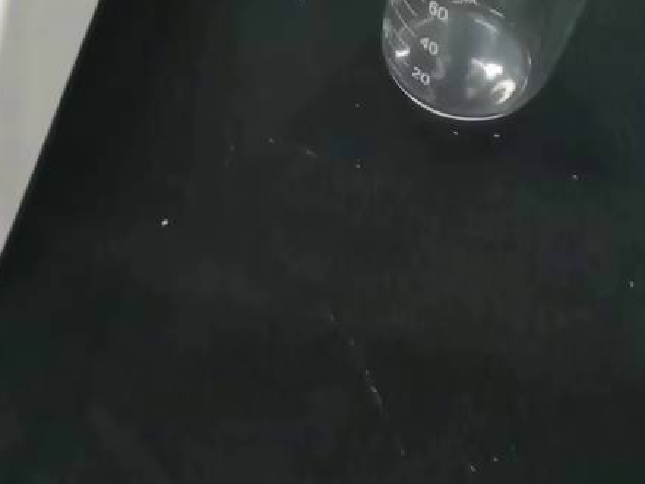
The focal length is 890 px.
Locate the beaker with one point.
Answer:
(495, 10)

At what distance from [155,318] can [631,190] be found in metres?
0.131

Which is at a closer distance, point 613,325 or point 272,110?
point 613,325

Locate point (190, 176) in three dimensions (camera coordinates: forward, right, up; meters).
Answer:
(0.234, -0.034, 0.017)

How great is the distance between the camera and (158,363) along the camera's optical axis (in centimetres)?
20.9

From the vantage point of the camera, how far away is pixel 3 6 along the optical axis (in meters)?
0.195

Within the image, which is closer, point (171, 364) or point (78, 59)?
point (171, 364)

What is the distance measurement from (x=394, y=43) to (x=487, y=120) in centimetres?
3.4

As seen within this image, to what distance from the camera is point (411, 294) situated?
223 mm

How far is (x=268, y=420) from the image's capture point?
20.5 centimetres

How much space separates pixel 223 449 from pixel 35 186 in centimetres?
8.4

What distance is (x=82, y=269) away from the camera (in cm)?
21.9

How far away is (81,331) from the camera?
21.2 centimetres

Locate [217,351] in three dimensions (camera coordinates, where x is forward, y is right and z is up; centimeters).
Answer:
(21.2, -2.5, -2.6)

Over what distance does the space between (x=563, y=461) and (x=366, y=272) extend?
6.5 centimetres

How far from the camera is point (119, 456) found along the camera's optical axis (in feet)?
0.651

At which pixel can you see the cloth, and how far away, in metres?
(331, 383), 0.210 metres

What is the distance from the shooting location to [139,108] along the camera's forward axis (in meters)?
0.243

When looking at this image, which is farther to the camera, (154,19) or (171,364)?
(154,19)
